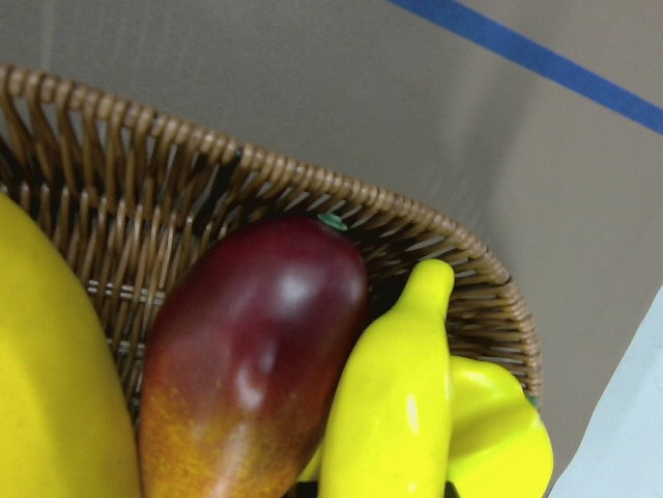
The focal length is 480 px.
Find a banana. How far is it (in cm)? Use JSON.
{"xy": [387, 435], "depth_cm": 12.5}
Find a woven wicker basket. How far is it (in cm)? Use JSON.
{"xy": [132, 187], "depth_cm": 16.7}
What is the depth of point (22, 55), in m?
0.155
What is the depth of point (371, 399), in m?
0.130
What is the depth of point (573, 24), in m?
0.204
